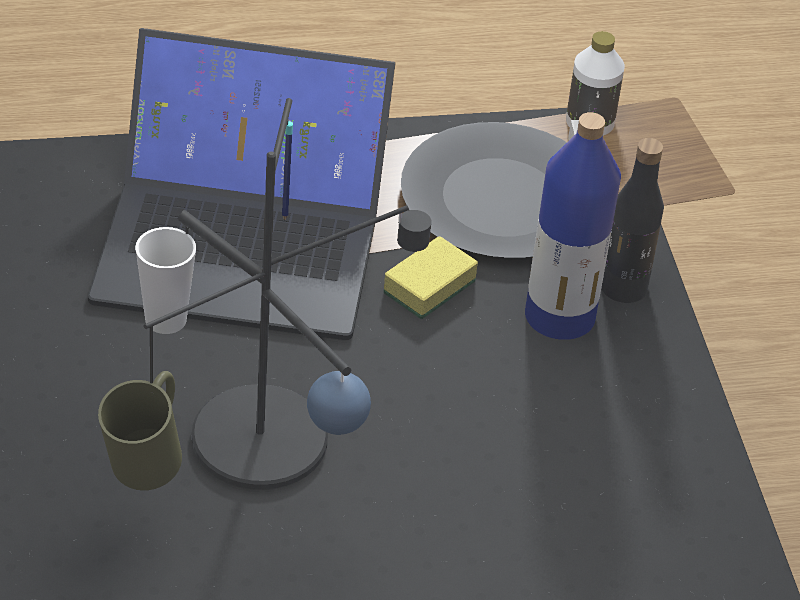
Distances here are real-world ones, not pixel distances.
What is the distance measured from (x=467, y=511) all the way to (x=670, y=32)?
6.322 feet

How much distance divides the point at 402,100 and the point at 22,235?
1365 mm

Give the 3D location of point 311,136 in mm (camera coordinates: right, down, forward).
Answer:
(-112, -207, 2947)

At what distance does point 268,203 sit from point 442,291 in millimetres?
472

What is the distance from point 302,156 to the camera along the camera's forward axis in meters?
2.95

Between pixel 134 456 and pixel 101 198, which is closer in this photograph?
pixel 134 456

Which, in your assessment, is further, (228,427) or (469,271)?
(469,271)

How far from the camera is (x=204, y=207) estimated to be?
2.96 meters

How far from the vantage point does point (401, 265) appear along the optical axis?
9.424 ft

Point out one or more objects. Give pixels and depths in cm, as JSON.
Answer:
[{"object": "ball", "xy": [338, 403], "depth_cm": 239.6}, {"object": "sponge", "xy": [430, 277], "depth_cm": 286.1}]

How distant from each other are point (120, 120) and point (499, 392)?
1.49m

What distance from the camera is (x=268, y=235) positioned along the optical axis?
246.5cm

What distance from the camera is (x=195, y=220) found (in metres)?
2.51

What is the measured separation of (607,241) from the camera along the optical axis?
2.76 meters

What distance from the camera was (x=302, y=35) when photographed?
4.28 meters

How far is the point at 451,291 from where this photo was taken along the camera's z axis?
2875 mm

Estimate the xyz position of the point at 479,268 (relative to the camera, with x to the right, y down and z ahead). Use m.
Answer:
(0.100, -0.040, 2.929)

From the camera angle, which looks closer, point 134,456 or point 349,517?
point 134,456
